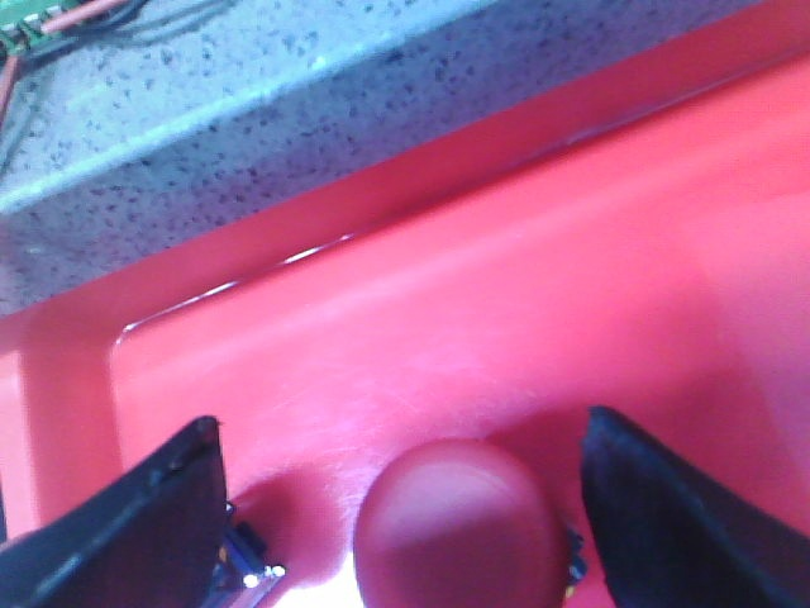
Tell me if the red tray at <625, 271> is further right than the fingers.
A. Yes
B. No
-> A. Yes
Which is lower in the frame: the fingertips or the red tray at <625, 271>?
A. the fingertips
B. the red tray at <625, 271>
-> A. the fingertips
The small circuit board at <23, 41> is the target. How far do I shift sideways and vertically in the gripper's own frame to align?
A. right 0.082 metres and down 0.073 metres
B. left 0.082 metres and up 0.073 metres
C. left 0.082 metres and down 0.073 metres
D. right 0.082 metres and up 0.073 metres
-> B. left 0.082 metres and up 0.073 metres
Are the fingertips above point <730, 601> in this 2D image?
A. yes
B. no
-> A. yes
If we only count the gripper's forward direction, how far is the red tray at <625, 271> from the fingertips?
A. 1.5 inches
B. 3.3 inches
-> B. 3.3 inches
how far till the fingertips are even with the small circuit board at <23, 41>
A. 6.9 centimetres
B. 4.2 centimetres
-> B. 4.2 centimetres
